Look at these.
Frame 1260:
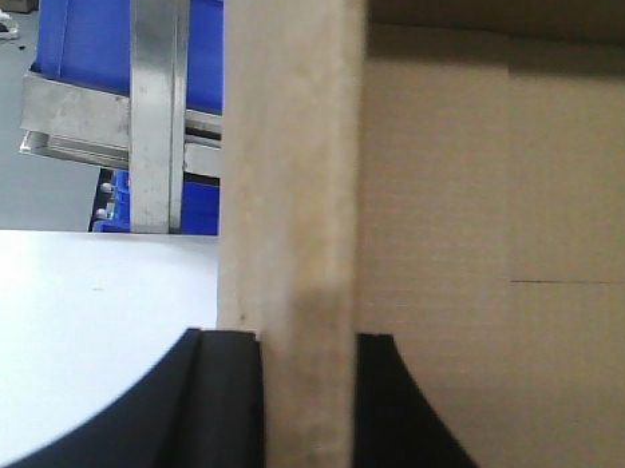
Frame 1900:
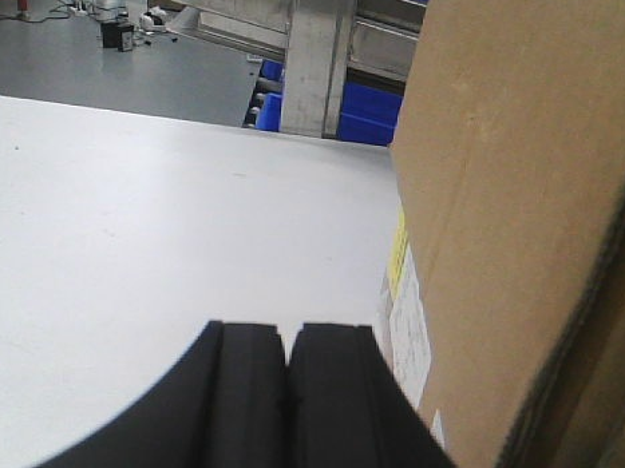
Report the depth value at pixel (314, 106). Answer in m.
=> 0.74
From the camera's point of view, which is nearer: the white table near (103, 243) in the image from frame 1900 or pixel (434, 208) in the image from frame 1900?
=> pixel (434, 208) in the image from frame 1900
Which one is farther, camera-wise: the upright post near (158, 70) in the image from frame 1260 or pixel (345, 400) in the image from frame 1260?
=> upright post near (158, 70) in the image from frame 1260
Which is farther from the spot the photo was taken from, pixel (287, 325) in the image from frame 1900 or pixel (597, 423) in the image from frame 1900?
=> pixel (287, 325) in the image from frame 1900
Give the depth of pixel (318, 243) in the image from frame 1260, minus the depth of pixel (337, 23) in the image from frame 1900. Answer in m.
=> -0.61
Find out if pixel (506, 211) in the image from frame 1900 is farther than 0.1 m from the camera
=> Yes.
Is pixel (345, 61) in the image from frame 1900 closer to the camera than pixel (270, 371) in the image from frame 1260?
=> No.
